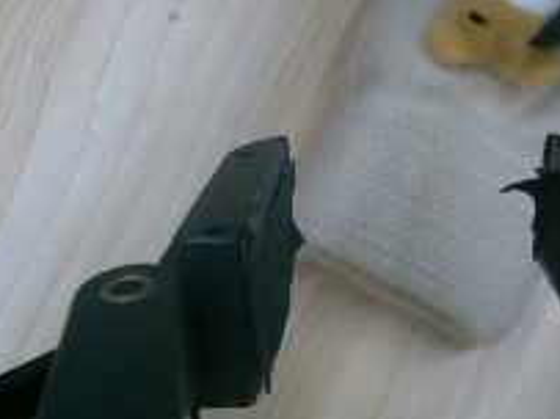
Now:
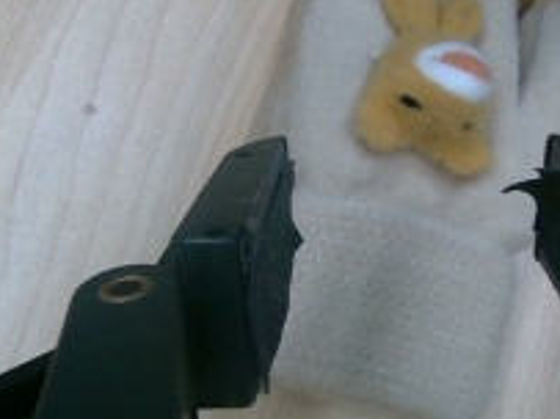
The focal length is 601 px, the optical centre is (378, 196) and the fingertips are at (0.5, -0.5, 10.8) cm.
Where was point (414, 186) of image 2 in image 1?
[479, 101]
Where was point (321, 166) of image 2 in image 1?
[397, 67]
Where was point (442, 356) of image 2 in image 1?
[480, 265]
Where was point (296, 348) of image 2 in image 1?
[346, 226]
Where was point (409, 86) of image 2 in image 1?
[478, 2]
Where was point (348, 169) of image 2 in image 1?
[422, 75]
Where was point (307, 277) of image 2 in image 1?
[367, 164]
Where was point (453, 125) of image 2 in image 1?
[519, 41]
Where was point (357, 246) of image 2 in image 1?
[419, 146]
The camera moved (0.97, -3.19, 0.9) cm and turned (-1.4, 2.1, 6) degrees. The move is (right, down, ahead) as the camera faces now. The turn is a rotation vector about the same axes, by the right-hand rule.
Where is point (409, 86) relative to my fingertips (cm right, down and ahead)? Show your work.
In image 1: (478, 2)
Lens distortion: small
Corrected for the turn = (478, 2) rotated by (1.4, -2.1, -6) degrees = (435, -22)
Disparity in y = -22 - 86 = -108 px
Pixels from centre = -22 - 196 = -218 px
Depth = (focal length × move down - pixels from centre × move ahead) / disparity = (601 × (-3.19) - (-218) × 0.9) / (-108) = (-1917.19 - (-196.2)) / (-108) = -1720.99 / (-108) = 15.9 cm
Right of the camera = (x - centre x) × depth / focal length = (409 - 378) × 15.9 / 601 = 0.8 cm
Down from the camera = (y - centre y) × depth / focal length = (86 - 196) × 15.9 / 601 = -2.9 cm
From the fingertips = (right, down, depth) - fingertips = (0.8, -2.9, 15.9) - (0.5, -0.5, 10.8) = (0.3, -2.4, 5.1) cm
Between the fingers? no
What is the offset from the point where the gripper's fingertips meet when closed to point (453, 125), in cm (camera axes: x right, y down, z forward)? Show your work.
In image 1: (519, 41)
Lens distortion: small
Corrected for the turn = (519, 41) rotated by (1.4, -2.1, -6) degrees = (479, 14)
Disparity in y = 14 - 125 = -111 px
Pixels from centre = 14 - 196 = -182 px
Depth = (focal length × move down - pixels from centre × move ahead) / disparity = (601 × (-3.19) - (-182) × 0.9) / (-111) = (-1917.19 - (-163.8)) / (-111) = -1753.39 / (-111) = 15.8 cm
Right of the camera = (x - centre x) × depth / focal length = (453 - 378) × 15.8 / 601 = 2.0 cm
Down from the camera = (y - centre y) × depth / focal length = (125 - 196) × 15.8 / 601 = -1.9 cm
From the fingertips = (right, down, depth) - fingertips = (2.0, -1.9, 15.8) - (0.5, -0.5, 10.8) = (1.5, -1.4, 5.0) cm
Between the fingers? no
